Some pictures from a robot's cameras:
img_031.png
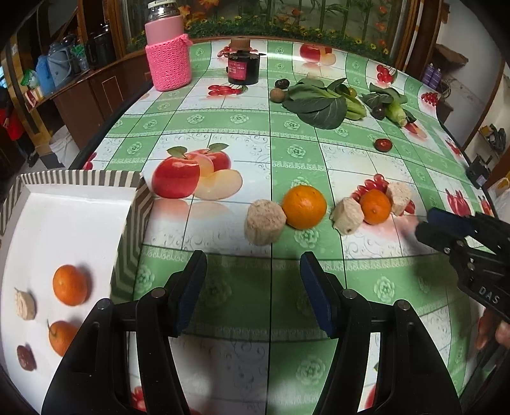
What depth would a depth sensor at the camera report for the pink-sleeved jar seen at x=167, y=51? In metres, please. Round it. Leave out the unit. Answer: 0.23
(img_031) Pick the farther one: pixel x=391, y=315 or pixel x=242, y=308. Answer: pixel x=242, y=308
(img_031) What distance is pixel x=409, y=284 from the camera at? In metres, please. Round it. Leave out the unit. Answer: 0.13
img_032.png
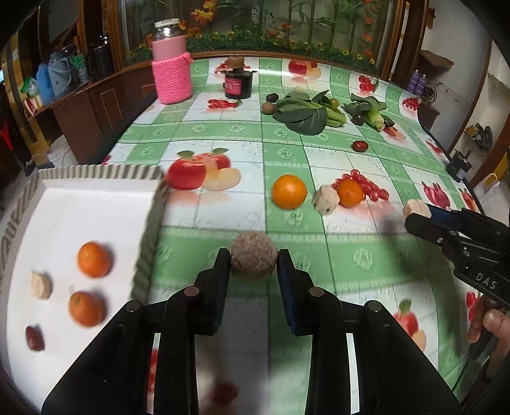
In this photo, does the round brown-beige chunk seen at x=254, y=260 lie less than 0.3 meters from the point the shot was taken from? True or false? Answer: true
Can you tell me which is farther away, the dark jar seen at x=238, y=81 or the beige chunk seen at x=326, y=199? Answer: dark jar
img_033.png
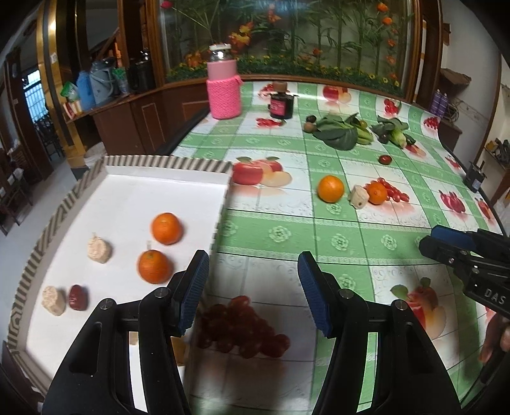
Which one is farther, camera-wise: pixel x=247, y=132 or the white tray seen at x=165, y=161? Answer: pixel x=247, y=132
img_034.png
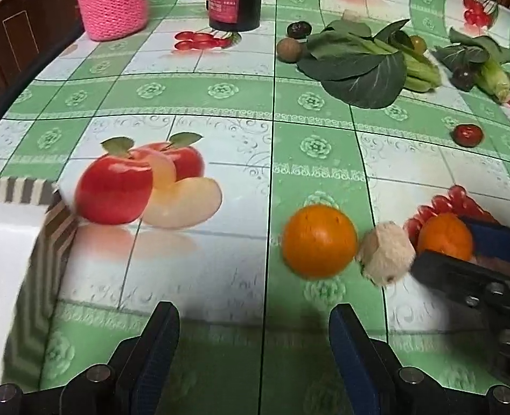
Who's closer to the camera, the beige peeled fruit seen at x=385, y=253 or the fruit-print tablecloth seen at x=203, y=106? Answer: beige peeled fruit
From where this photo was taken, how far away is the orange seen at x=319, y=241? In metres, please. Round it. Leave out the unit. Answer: 0.14
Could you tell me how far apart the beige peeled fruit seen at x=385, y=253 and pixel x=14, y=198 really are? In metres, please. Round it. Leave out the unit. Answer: 0.19
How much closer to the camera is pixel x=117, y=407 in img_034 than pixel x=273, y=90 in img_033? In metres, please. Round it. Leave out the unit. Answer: 0.45
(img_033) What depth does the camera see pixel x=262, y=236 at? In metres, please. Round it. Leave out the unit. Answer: 0.21
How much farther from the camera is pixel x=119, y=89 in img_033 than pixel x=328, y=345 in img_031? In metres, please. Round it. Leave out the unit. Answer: 0.92
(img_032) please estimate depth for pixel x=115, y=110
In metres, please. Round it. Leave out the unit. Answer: 0.98
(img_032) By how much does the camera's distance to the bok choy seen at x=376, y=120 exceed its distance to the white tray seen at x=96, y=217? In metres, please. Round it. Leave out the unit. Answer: 0.16
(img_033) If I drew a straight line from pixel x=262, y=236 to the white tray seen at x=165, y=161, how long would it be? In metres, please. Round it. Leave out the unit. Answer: 0.16
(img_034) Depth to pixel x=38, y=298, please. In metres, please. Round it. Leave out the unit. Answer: 0.12
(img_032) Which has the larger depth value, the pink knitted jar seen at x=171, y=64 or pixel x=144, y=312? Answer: pink knitted jar seen at x=171, y=64
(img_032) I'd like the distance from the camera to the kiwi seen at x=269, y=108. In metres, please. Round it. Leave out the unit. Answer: 0.31
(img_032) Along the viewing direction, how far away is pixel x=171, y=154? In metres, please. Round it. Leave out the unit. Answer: 0.24
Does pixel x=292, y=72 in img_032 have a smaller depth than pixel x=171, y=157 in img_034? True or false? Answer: false
